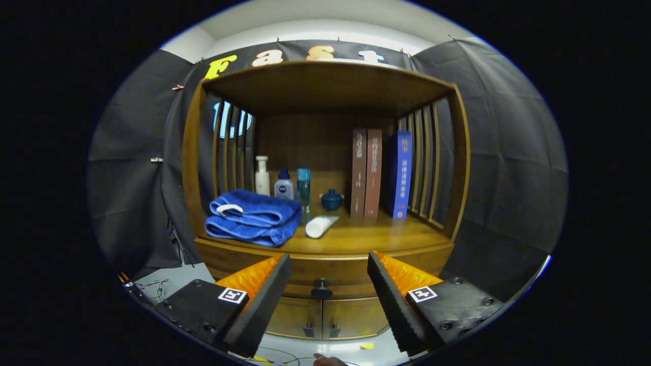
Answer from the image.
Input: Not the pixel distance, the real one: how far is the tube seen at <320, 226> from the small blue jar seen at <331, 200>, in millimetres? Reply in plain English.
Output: Measured in 3D, the distance from the tube seen at <320, 226> to the small blue jar seen at <331, 200> is 174 millimeters.
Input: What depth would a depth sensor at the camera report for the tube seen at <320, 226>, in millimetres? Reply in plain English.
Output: In this image, the depth of the tube seen at <320, 226> is roughly 313 millimeters.
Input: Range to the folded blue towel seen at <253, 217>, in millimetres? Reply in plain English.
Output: The distance between the lens and the folded blue towel seen at <253, 217> is 289 millimeters.
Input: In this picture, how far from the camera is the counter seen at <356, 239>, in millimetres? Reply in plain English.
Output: From where the picture was taken, the counter seen at <356, 239> is about 311 millimeters away.
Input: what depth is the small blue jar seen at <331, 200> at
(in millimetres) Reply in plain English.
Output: The small blue jar seen at <331, 200> sits 480 millimeters from the camera.
